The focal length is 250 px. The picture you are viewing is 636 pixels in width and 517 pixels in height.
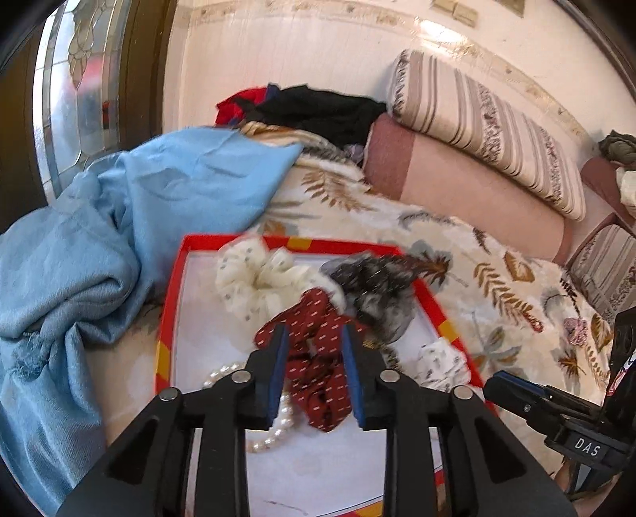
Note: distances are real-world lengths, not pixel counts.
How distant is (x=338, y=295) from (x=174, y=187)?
0.979 ft

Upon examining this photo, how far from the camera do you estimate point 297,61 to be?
62.0cm

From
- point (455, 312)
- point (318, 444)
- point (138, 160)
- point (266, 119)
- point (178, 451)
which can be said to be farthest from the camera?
point (266, 119)

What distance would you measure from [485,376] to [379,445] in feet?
0.546

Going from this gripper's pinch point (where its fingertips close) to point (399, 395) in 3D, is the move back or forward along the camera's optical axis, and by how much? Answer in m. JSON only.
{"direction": "back", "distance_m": 0.065}

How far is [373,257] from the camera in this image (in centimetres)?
24.8

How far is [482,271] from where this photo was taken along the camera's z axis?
1.262 feet

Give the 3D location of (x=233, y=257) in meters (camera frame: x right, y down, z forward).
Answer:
(-0.076, -0.008, 0.213)

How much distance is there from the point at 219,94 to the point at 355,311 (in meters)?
0.988

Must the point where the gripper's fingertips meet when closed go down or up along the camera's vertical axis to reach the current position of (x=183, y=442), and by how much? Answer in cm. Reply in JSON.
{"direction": "down", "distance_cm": 1.7}

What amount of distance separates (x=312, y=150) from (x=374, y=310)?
46.2 cm

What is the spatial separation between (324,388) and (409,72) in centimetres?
66.3

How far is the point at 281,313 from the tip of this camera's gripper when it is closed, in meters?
0.044

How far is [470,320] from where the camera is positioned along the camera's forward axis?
27.8cm

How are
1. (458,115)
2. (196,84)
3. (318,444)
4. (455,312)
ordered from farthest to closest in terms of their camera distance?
1. (196,84)
2. (458,115)
3. (455,312)
4. (318,444)

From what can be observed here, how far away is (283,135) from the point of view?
0.540m

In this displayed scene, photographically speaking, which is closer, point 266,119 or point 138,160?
point 138,160

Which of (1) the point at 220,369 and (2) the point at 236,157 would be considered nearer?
(1) the point at 220,369

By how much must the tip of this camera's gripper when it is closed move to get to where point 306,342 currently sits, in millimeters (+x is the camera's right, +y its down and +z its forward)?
(-7, 15, 26)

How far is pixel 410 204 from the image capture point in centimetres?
57.4

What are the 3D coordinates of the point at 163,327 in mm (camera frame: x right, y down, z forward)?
(-112, 44, 149)

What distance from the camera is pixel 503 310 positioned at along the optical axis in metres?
0.316

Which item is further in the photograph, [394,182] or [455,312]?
[394,182]

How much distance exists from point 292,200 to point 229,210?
0.401 feet

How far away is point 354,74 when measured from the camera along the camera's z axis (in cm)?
61.9

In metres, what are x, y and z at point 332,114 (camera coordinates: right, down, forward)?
(0.046, -0.431, 0.596)

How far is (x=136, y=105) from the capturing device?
0.585m
